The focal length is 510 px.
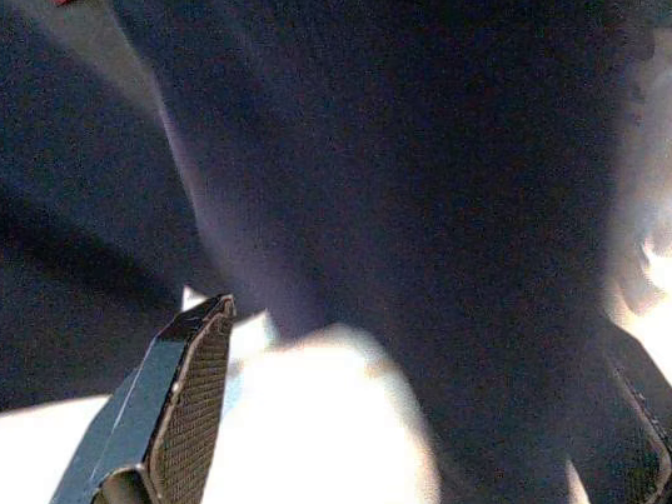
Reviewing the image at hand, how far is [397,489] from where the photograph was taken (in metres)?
0.696

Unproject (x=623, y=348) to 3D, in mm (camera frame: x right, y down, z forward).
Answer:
(48, 16, 83)

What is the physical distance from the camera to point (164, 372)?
81mm

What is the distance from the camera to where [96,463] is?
6.7cm

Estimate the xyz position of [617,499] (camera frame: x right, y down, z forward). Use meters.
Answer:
(0.042, 0.037, 0.075)

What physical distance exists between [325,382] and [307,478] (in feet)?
0.445

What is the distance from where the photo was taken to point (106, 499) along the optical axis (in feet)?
0.213

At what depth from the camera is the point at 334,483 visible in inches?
28.17

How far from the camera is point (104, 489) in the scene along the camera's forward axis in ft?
0.214

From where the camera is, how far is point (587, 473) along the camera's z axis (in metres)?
0.084

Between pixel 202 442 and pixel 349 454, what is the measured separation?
688 mm

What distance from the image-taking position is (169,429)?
0.073 metres

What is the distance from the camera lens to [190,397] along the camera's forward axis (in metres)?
0.082

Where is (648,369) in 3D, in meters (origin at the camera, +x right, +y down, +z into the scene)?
(0.051, 0.019, 0.081)
